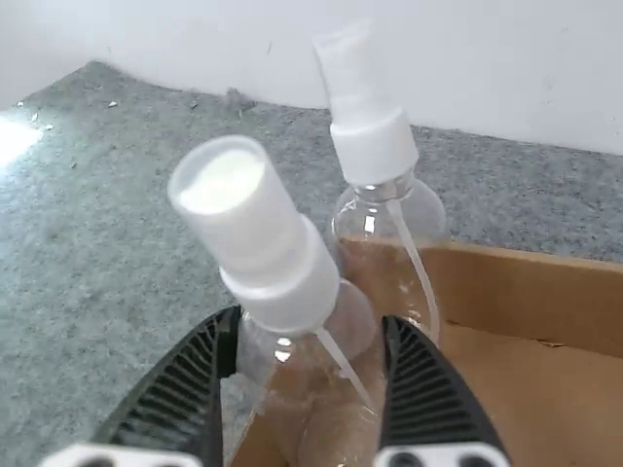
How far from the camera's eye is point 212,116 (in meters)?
0.400

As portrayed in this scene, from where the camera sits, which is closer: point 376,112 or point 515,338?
point 376,112

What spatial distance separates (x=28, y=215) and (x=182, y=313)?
0.592ft

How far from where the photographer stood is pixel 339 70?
11.2 cm

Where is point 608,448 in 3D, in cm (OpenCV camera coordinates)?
(10.6, 7.9, 16.1)

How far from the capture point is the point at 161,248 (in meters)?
0.284

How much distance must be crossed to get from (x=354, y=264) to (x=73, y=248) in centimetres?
21.6

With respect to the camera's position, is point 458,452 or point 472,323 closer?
point 458,452

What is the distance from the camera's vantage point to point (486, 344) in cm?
19.8

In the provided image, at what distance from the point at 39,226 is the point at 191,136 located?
0.445ft

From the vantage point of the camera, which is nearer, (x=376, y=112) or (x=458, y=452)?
(x=458, y=452)

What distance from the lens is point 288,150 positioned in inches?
13.50

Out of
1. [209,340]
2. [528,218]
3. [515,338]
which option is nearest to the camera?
[209,340]

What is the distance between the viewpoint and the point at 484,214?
0.262 metres

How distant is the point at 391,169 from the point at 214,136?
0.284 metres

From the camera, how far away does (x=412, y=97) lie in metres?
0.326

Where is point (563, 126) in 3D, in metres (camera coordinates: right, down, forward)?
(0.156, -0.069, 0.284)

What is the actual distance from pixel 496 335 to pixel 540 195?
10.8 centimetres

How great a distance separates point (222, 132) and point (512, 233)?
0.814 ft

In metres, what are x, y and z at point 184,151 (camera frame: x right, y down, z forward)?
(-0.114, -0.069, 0.366)

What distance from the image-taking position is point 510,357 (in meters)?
0.192

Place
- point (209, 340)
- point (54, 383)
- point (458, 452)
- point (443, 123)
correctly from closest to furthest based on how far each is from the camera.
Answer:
1. point (458, 452)
2. point (209, 340)
3. point (54, 383)
4. point (443, 123)

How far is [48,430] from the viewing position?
0.670 feet
